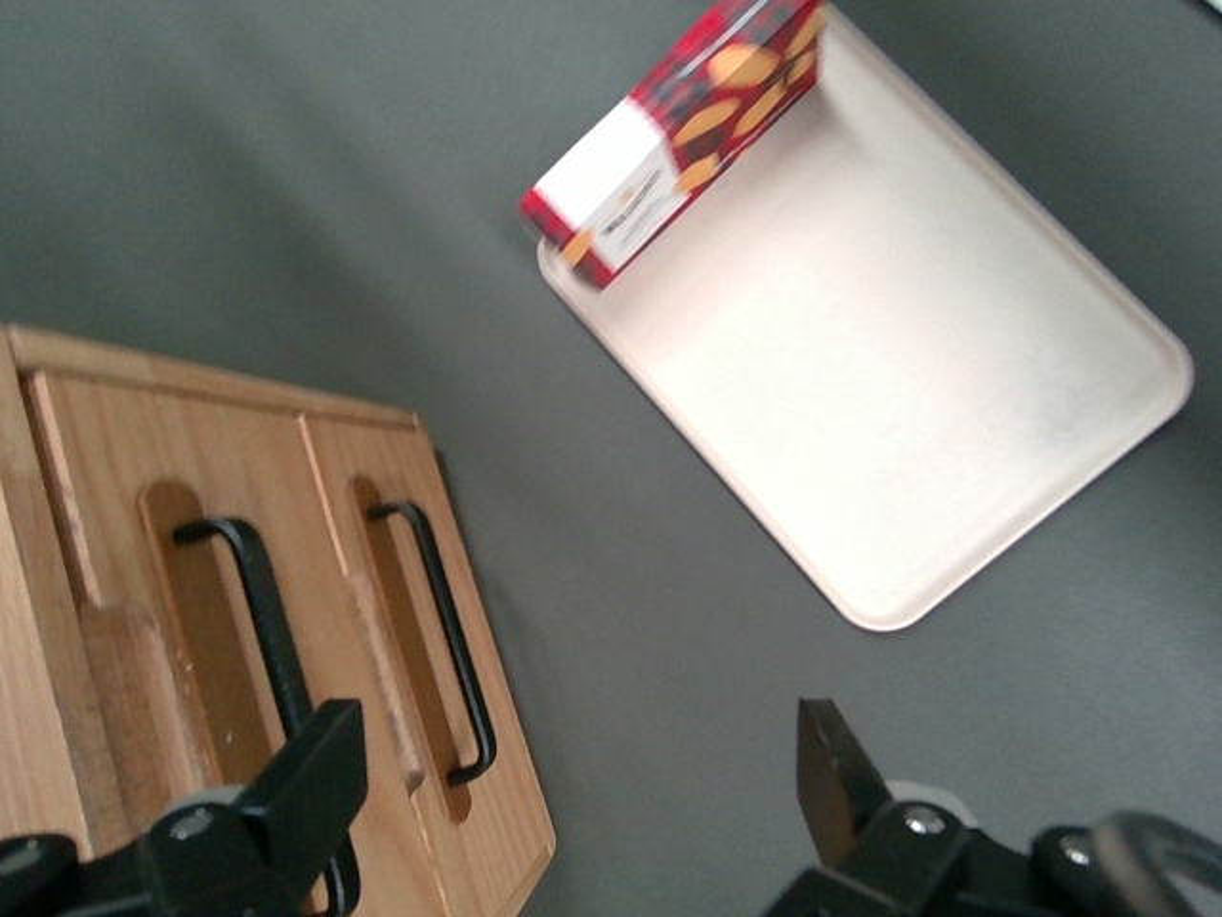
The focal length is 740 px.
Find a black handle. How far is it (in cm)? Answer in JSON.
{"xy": [426, 543], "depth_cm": 43.4}
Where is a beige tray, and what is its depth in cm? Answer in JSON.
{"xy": [898, 358], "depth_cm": 49.8}
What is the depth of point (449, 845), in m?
0.407
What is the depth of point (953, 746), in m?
0.490
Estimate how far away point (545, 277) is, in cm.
55.2
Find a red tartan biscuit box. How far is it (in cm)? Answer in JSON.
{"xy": [745, 62], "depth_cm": 42.2}
